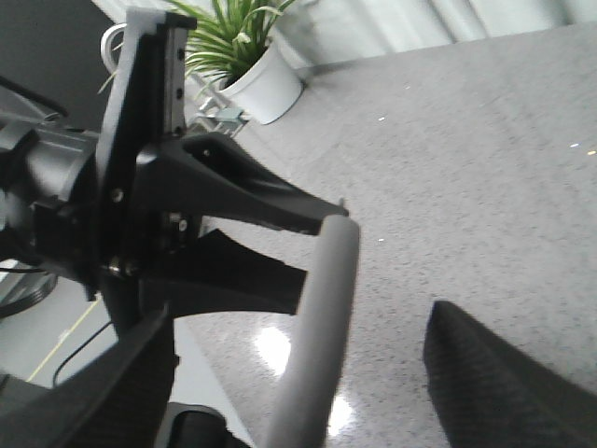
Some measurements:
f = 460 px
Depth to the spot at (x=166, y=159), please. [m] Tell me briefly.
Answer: Estimated at 0.163 metres.
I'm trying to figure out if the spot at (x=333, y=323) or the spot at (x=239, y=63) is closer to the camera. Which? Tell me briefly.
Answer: It looks like the spot at (x=333, y=323) is nearer.
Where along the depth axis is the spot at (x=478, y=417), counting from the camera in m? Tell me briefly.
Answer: Looks like 0.089 metres.
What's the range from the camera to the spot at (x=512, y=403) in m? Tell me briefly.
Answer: I'd estimate 0.075 metres.
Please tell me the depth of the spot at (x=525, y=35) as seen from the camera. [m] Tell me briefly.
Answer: About 0.641 metres from the camera.
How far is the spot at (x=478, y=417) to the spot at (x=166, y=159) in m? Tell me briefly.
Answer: 0.125 metres
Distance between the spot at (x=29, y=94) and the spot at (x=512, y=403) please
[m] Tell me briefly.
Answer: About 0.215 metres, straight-line.
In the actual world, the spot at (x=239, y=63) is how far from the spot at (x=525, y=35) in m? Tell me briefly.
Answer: I'd say 0.621 metres.
